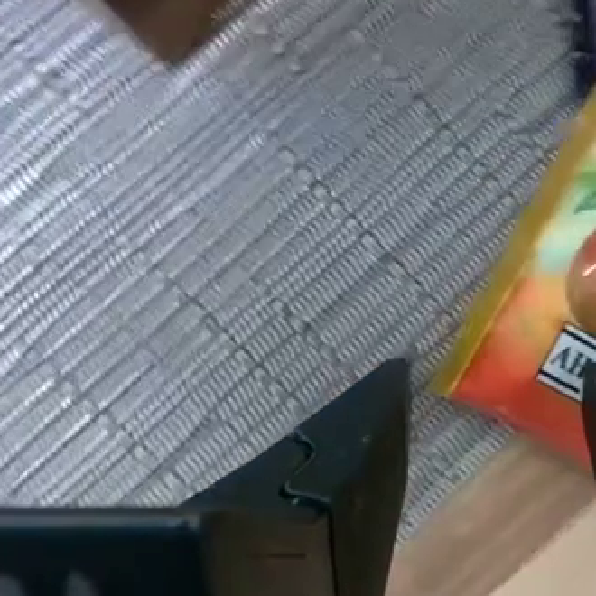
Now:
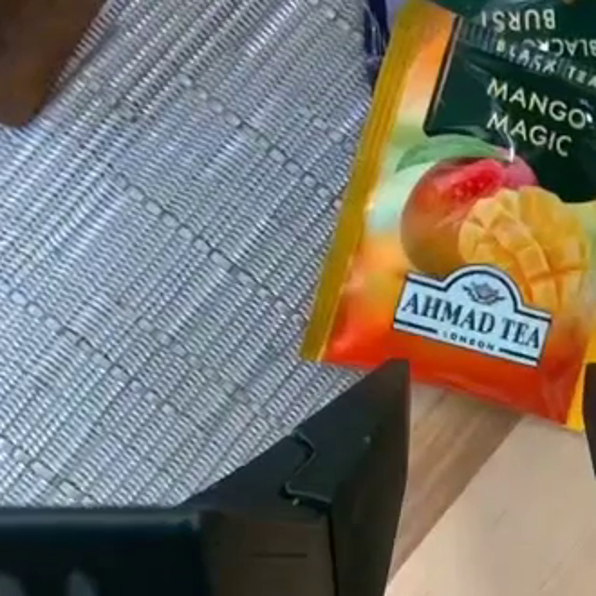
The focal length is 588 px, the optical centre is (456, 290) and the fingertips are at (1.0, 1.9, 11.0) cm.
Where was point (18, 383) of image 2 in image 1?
[131, 356]
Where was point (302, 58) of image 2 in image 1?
[487, 30]
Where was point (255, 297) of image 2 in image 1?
[404, 290]
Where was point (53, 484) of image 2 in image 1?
[155, 474]
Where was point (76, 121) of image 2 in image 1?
[234, 67]
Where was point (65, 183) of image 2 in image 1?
[213, 135]
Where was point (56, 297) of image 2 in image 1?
[185, 262]
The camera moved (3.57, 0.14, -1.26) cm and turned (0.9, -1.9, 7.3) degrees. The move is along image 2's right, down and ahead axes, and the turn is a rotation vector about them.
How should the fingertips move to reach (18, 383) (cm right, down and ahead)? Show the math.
In image 1: (131, 356)
Lens distortion: small
With the camera's turn undone = (131, 356) rotated by (-0.9, 1.9, -7.3) degrees = (167, 403)
Disparity in x = 167 - 18 = 149 px
Pixels from centre = 167 - 456 = -289 px
Depth = (focal length · move right - pixels from centre · move ahead) / disparity = (588 · 3.57 - (-289) · (-1.26)) / 149 = (2099.16 - 364.14) / 149 = 1735.02 / 149 = 11.6 cm
Right of the camera = (x - centre x) · depth / focal length = (18 - 456) · 11.6 / 588 = -8.6 cm
Down from the camera = (y - centre y) · depth / focal length = (383 - 290) · 11.6 / 588 = 1.8 cm
From the fingertips = (right, down, depth) - fingertips = (-8.6, 1.8, 11.6) - (1.0, 1.9, 11.0) = (-9.6, -0.1, 0.6) cm
Between the fingers? no
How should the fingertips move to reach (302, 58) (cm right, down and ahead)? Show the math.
In image 1: (487, 30)
Lens distortion: small
With the camera's turn undone = (487, 30) rotated by (-0.9, 1.9, -7.3) degrees = (474, 38)
Disparity in x = 474 - 302 = 172 px
Pixels from centre = 474 - 456 = 18 px
Depth = (focal length · move right - pixels from centre · move ahead) / disparity = (588 · 3.57 - 18 · (-1.26)) / 172 = (2099.16 - (-22.68)) / 172 = 2121.84 / 172 = 12.3 cm
Right of the camera = (x - centre x) · depth / focal length = (302 - 456) · 12.3 / 588 = -3.2 cm
Down from the camera = (y - centre y) · depth / focal length = (58 - 290) · 12.3 / 588 = -4.9 cm
From the fingertips = (right, down, depth) - fingertips = (-3.2, -4.9, 12.3) - (1.0, 1.9, 11.0) = (-4.2, -6.8, 1.3) cm
Between the fingers? no
